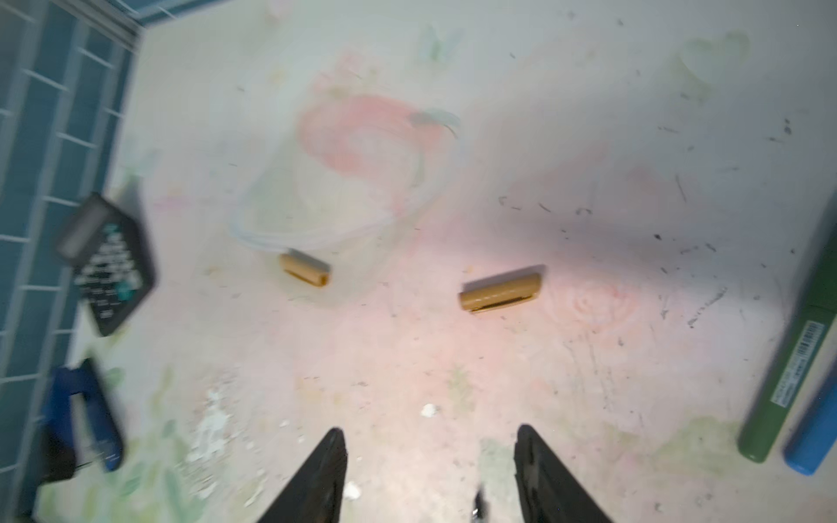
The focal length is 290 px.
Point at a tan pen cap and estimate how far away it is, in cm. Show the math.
Location: (500, 294)
Edges: (461, 305), (541, 284)
Size in the image = √((541 − 461)² + (305 − 284)²) = 83 px
Physical size ≈ 5.6 cm
Depth = focal length × physical size ÷ size in the image = 290 × 5.6 ÷ 83 = 19.6 cm
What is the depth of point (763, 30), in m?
0.178
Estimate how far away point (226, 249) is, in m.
0.333
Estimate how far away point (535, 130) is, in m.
0.220
